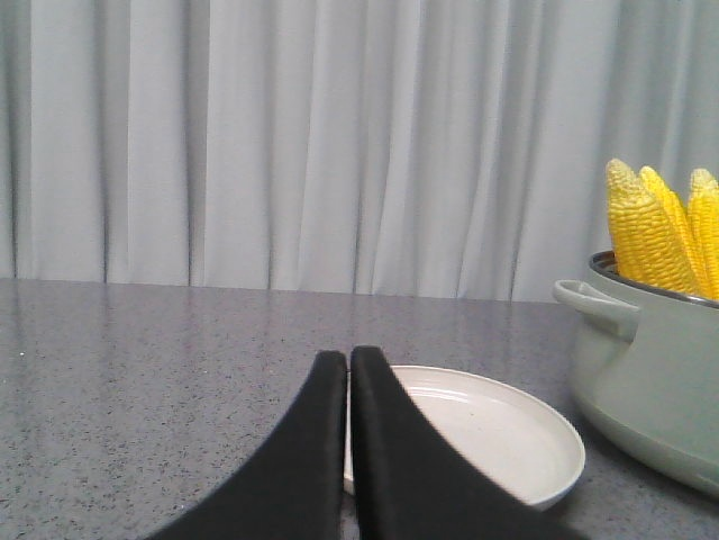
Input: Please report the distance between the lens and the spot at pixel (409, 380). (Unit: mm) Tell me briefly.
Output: About 488 mm.
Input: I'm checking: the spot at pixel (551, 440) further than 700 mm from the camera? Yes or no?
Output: No.
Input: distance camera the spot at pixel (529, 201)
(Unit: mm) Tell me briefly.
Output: Somewhere near 832 mm.
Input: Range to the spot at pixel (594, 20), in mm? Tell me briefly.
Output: The spot at pixel (594, 20) sits about 780 mm away.
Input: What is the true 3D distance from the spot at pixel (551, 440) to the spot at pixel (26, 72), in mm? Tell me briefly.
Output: My estimate is 816 mm.
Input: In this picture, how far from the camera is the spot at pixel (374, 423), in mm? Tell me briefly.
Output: 86 mm, roughly.
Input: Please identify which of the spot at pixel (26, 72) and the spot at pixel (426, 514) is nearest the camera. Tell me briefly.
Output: It's the spot at pixel (426, 514).
